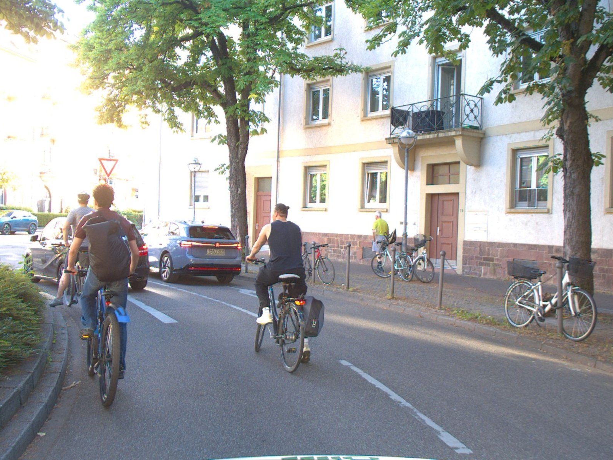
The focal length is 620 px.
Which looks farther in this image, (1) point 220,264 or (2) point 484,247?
(2) point 484,247

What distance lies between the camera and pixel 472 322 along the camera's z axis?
394 inches

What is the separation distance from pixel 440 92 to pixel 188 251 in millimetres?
9569

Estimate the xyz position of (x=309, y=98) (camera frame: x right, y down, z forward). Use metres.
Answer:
(0.13, -4.86, 23.99)

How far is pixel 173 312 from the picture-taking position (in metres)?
10.5

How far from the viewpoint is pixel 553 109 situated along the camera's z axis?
10.1m

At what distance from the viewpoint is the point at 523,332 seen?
971 cm

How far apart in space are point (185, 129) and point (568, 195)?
1561cm

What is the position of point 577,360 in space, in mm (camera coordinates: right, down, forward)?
(3363, 1544, 7722)

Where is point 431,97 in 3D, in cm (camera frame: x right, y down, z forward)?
(391, -396, 1939)

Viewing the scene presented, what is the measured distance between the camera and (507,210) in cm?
1682

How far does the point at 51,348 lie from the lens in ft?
21.3

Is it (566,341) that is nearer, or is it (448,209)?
(566,341)

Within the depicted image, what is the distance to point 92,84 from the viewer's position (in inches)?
772

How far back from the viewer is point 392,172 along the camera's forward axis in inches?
814

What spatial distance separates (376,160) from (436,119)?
11.2 ft

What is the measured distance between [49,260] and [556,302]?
10551mm

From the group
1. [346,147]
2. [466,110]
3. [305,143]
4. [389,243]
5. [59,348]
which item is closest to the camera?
[59,348]

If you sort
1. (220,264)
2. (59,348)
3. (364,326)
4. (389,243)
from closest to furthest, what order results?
(59,348)
(364,326)
(220,264)
(389,243)

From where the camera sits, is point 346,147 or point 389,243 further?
point 346,147

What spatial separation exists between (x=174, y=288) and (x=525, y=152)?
976 cm

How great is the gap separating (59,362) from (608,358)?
630 centimetres

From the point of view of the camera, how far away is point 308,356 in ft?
21.3
